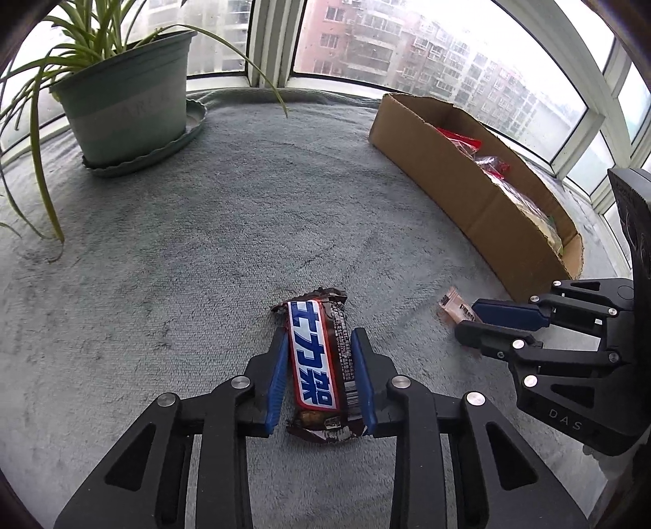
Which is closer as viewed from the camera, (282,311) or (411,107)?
(282,311)

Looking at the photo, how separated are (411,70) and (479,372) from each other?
0.449 metres

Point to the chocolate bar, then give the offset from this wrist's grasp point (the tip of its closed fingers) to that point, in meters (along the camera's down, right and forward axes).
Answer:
(321, 366), offset (0.008, 0.000, -0.025)

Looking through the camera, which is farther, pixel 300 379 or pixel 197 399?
pixel 300 379

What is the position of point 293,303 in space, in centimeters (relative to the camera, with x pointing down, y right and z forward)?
(1.6, -1.3, 12.0)

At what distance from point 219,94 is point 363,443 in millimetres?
382

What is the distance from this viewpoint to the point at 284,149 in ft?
0.699

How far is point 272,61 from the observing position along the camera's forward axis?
0.230 m

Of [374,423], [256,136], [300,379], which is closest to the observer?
[374,423]

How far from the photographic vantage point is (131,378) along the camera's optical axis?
0.315 feet

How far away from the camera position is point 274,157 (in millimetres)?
204

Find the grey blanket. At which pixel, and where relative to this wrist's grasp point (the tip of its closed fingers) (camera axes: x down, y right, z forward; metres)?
(183, 252), offset (-0.046, -0.086, 0.010)

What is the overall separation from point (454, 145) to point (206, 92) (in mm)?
306

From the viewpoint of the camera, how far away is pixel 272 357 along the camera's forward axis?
0.094 m

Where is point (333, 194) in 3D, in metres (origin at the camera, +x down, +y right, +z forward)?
(-0.060, 0.010, 0.190)

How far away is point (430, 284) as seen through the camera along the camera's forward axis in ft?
0.539

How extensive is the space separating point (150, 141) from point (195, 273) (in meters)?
0.140

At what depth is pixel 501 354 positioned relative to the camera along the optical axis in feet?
0.349

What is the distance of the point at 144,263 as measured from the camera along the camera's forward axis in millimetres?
131
